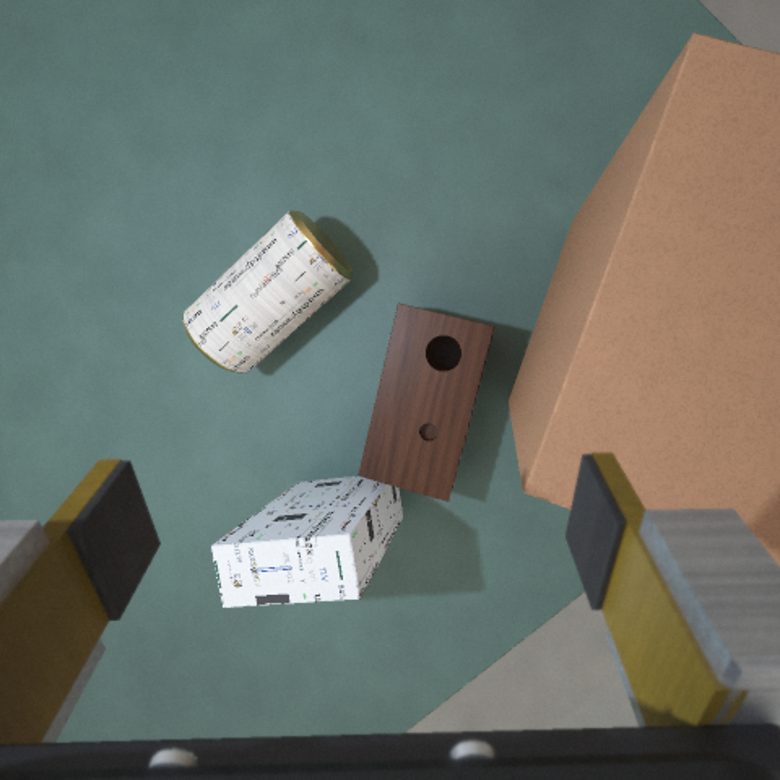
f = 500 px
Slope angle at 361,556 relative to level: 89 degrees
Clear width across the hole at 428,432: 0.014 m
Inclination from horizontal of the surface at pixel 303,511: 90 degrees
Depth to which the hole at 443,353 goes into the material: 0.048 m
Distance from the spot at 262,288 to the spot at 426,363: 0.129 m
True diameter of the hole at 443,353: 0.026 m
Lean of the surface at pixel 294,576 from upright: 90 degrees
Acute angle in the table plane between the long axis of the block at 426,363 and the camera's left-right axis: 77 degrees
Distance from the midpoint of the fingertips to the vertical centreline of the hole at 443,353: 0.025 m
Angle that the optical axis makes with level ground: 76 degrees
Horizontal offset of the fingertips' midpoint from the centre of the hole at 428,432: 0.040 m
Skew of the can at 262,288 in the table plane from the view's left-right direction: 40 degrees
